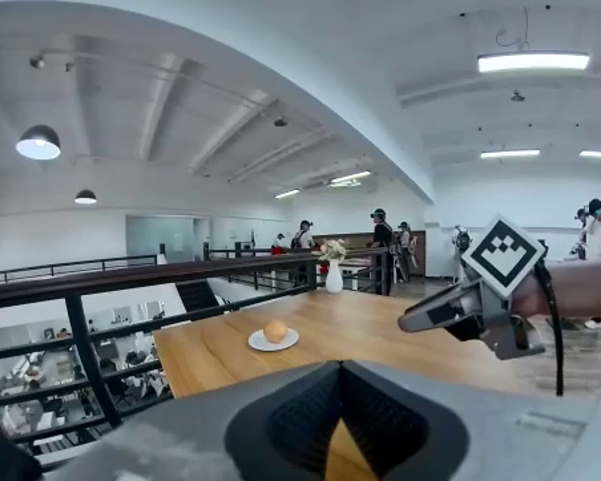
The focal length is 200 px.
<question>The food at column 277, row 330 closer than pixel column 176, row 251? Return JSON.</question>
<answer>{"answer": true}</answer>
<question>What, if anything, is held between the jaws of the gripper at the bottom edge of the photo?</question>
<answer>The gripper isn't holding anything.</answer>
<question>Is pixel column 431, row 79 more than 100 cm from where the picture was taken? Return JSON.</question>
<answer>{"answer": true}</answer>
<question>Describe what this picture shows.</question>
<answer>A wide-angle view from a gripper shows a wooden table with a round orange-tan item on a white plate and a white vase of flowers, beside a dark railing above a lower floor, with another gripper device at the right and people in the background.</answer>
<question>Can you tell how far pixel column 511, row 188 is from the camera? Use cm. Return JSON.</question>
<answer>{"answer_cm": 300}</answer>
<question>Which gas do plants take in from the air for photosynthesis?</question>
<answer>Plants take in carbon dioxide.</answer>
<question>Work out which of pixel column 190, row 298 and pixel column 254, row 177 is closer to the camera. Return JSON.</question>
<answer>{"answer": "pixel column 190, row 298"}</answer>
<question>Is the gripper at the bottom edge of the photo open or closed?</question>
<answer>It is open, with a gap between its dark jaws.</answer>
